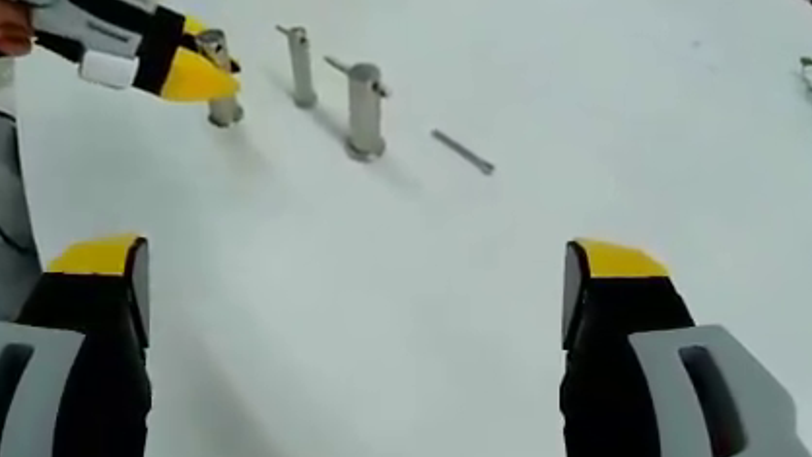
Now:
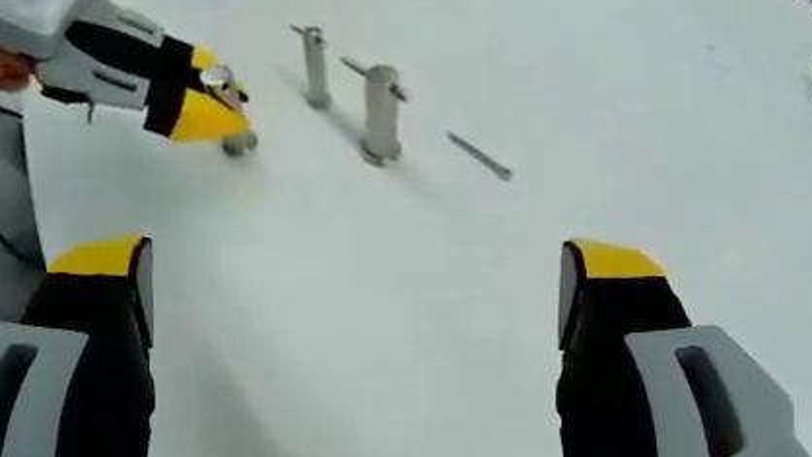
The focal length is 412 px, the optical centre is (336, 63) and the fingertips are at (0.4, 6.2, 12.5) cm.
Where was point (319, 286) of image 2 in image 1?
[306, 279]
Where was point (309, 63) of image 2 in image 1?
[295, 62]
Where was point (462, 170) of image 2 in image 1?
[446, 166]
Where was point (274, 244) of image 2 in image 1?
[263, 237]
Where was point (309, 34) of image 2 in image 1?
[295, 34]
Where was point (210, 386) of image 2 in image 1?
[205, 384]
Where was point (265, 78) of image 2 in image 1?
[252, 78]
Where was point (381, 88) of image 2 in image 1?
[364, 86]
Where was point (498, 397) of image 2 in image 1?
[487, 393]
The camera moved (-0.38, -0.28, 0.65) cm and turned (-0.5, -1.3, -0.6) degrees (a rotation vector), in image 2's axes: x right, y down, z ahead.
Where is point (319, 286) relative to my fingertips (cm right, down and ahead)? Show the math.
Match in image 1: (306, 279)
Lens distortion: too large to triangulate
Depth ≈ 19.4 cm
Right of the camera ≈ -0.9 cm
Down from the camera ≈ 11.8 cm
Offset = (right, down, depth) − fingertips = (-0.9, 11.8, 19.4) − (0.4, 6.2, 12.5) = (-1.3, 5.6, 6.9) cm
Between the fingers? no
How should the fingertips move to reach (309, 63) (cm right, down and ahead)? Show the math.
Match in image 1: (295, 62)
Lens distortion: small
Corrected for the turn = (295, 62) rotated by (0.5, 1.3, 0.6) degrees = (304, 58)
Parallax in x = 304 − 309 = -5 px, too small to triangulate
Depth ≈ 28.6 cm
Right of the camera = (x − centre x) × depth ÷ focal length = (309 − 336) × 28.6 ÷ 412 = -1.9 cm
Down from the camera = (y − centre y) × depth ÷ focal length = (63 − 63) × 28.6 ÷ 412 = 0.0 cm
Offset = (right, down, depth) − fingertips = (-1.9, 0.0, 28.6) − (0.4, 6.2, 12.5) = (-2.3, -6.2, 16.1) cm
Between the fingers? no
